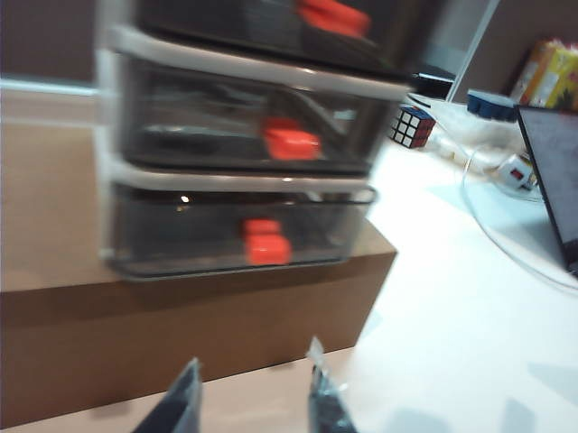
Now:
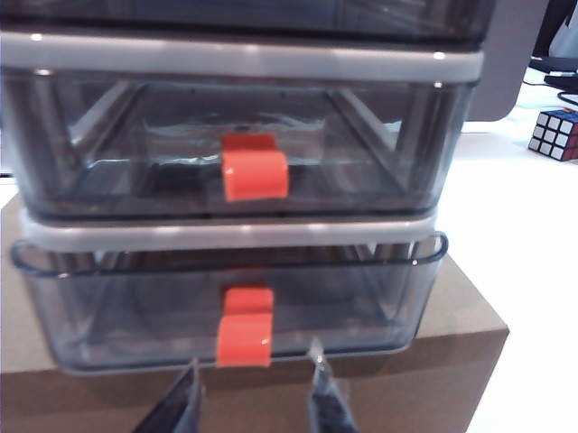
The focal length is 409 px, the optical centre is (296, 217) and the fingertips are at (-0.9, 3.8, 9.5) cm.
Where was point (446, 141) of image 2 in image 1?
[380, 133]
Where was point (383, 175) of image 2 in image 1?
[338, 150]
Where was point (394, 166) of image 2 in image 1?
[346, 145]
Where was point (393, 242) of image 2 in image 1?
[346, 192]
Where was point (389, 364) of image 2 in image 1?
[329, 275]
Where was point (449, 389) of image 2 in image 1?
[361, 291]
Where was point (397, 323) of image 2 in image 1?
[342, 245]
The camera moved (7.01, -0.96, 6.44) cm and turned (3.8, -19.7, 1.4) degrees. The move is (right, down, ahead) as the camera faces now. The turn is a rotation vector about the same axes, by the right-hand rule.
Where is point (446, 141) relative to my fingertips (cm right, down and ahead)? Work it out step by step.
Same point in image 1: (380, 133)
Lens distortion: small
Corrected for the turn = (380, 133) rotated by (-3.8, 19.7, -1.4) degrees = (540, 147)
Disparity in x = 540 − 446 = 94 px
Pixels from centre = 540 − 296 = 244 px
Depth = (focal length × move right − pixels from centre × move ahead) / disparity = (409 × 7.01 − 244 × 6.44) / 94 = (2867.09 − 1571.36) / 94 = 1295.73 / 94 = 13.8 cm
Right of the camera = (x − centre x) × depth / focal length = (446 − 296) × 13.8 / 409 = 5.1 cm
Down from the camera = (y − centre y) × depth / focal length = (141 − 217) × 13.8 / 409 = -2.6 cm
Offset = (right, down, depth) − fingertips = (5.1, -2.6, 13.8) − (-0.9, 3.8, 9.5) = (6.0, -6.4, 4.3) cm
Between the fingers? no
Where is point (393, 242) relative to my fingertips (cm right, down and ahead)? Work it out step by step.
Same point in image 1: (346, 192)
Lens distortion: small
Corrected for the turn = (346, 192) rotated by (-3.8, 19.7, -1.4) degrees = (501, 215)
Disparity in x = 501 − 393 = 108 px
Pixels from centre = 501 − 296 = 205 px
Depth = (focal length × move right − pixels from centre × move ahead) / disparity = (409 × 7.01 − 205 × 6.44) / 108 = (2867.09 − 1320.2) / 108 = 1546.89 / 108 = 14.3 cm
Right of the camera = (x − centre x) × depth / focal length = (393 − 296) × 14.3 / 409 = 3.4 cm
Down from the camera = (y − centre y) × depth / focal length = (242 − 217) × 14.3 / 409 = 0.9 cm
Offset = (right, down, depth) − fingertips = (3.4, 0.9, 14.3) − (-0.9, 3.8, 9.5) = (4.3, -2.9, 4.8) cm
Between the fingers? no
